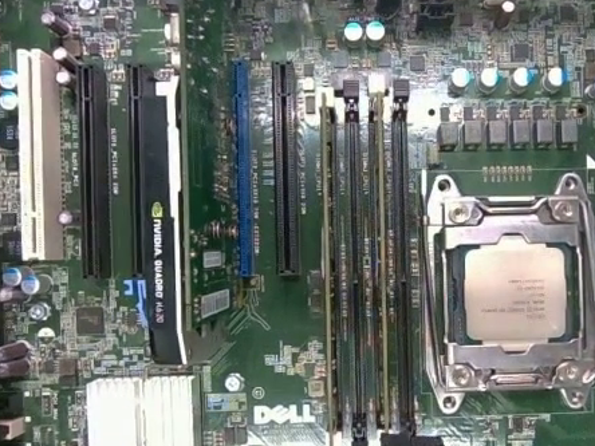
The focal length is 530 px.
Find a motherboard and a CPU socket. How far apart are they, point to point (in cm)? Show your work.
Motherboard: at (350, 200), depth ≈ 22.8 cm
CPU socket: at (515, 322), depth ≈ 22.5 cm
Difference in the image plane ≈ 8.7 cm
Depth difference = 22.8 - 22.5 = 0.3 cm
Distance = √(difference in the image plane² + depth difference²) = √(8.7² + 0.3²) = 8.7 cm
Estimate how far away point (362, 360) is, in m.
0.228
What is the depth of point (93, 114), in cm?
22.0
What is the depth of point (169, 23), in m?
0.227
